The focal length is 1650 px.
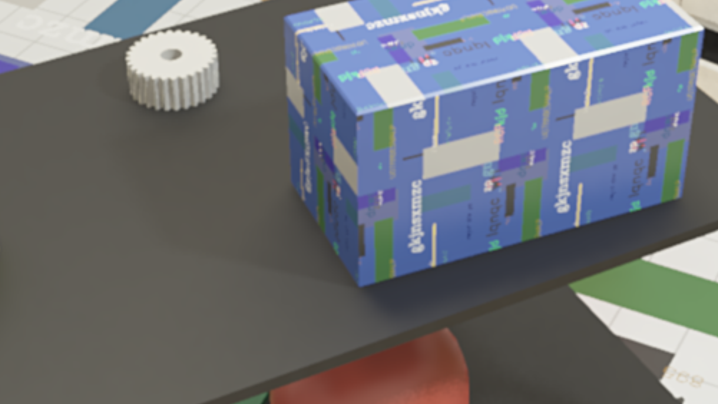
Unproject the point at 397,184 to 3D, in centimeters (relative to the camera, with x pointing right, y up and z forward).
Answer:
(1.2, 0.6, 53.3)

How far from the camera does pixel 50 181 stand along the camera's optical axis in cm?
60.2

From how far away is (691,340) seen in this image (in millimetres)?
998

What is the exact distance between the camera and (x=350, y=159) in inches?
20.75

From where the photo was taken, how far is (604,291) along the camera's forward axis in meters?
1.03

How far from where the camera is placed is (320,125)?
0.55 metres

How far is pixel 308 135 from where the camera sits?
0.56 m

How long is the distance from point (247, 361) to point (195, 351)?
0.057ft

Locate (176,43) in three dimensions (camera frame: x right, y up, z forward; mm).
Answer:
(-72, 62, 649)

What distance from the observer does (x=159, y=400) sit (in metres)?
0.51

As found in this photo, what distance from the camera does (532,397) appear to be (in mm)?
733

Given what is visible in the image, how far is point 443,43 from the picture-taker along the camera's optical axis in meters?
0.54

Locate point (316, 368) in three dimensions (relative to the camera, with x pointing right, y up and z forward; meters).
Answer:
(-0.014, -0.053, 0.526)
